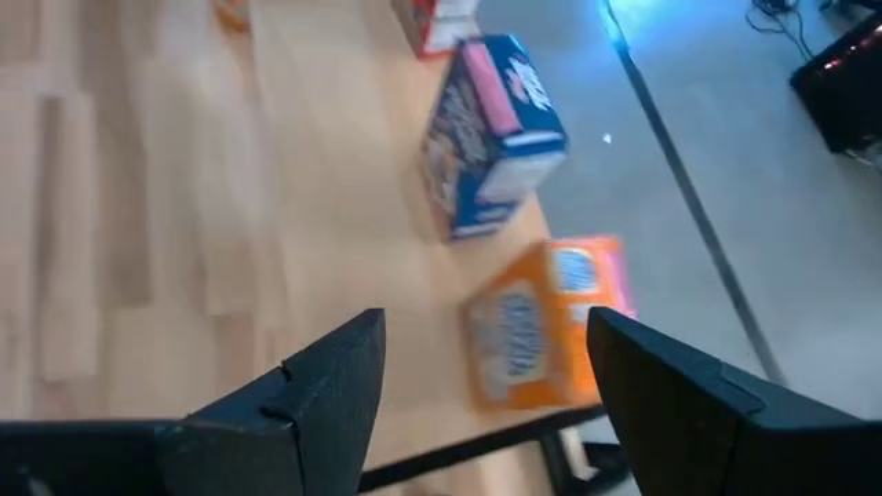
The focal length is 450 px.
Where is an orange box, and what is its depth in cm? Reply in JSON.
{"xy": [525, 312], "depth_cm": 22.2}
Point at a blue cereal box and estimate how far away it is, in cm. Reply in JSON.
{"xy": [494, 146], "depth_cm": 22.0}
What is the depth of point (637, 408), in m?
0.083
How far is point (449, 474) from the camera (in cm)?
40.5
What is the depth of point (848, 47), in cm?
199.6
